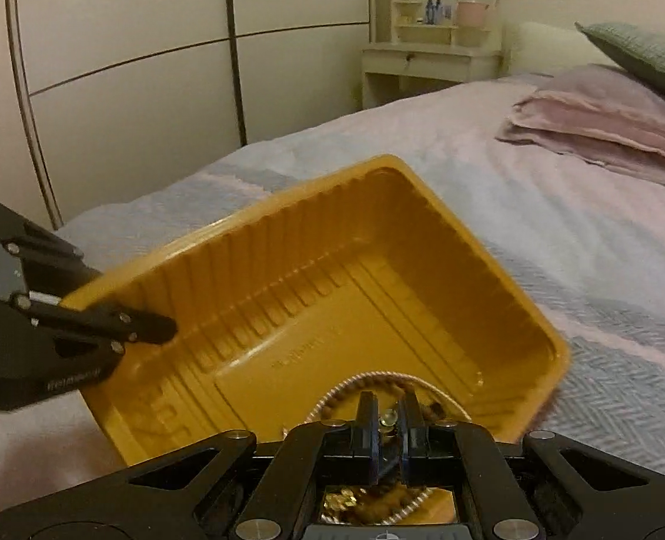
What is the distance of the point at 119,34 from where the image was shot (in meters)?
1.244

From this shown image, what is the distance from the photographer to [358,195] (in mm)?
317

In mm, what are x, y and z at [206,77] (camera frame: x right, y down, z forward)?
(-514, -757, 1565)

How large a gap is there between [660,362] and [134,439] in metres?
0.375

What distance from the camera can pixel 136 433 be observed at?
215 mm

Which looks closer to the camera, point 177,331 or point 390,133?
point 177,331

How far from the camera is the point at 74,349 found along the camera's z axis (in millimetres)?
167

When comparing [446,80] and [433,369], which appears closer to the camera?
[433,369]

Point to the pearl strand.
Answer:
(376, 379)

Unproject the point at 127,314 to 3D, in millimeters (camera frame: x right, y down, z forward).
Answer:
(-108, 21, 211)

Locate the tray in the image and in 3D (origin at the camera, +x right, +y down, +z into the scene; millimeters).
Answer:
(328, 220), at (-3, -35, 310)

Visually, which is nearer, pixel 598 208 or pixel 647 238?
pixel 647 238

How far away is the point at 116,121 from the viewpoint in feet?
4.523

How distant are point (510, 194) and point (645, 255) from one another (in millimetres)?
209

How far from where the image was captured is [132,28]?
1267 millimetres

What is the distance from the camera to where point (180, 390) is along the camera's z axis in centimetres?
24.6

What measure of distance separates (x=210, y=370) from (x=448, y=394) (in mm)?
165

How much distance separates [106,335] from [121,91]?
149.1 centimetres

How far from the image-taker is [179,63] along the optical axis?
145.6cm
